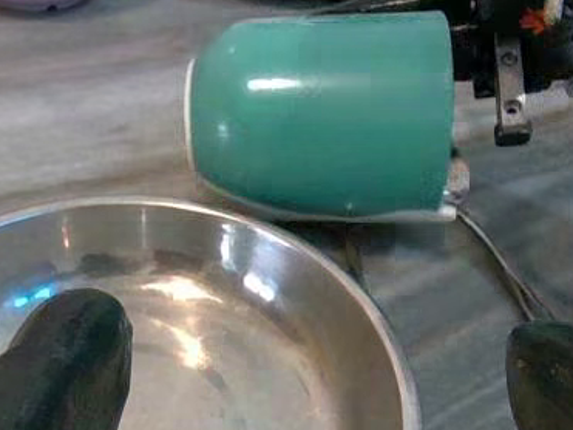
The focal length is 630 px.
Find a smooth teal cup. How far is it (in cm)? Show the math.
Pixel: (322, 116)
Endpoints: (186, 116), (451, 116)
Size in pixels = 451 - 186 = 265 px
Real size ≈ 9.7 cm
Depth = focal length × real size / size in pixels = 630 × 9.7 / 265 = 23.1 cm
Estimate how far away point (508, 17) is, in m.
0.227
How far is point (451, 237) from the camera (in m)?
0.284
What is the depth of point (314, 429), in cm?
19.4
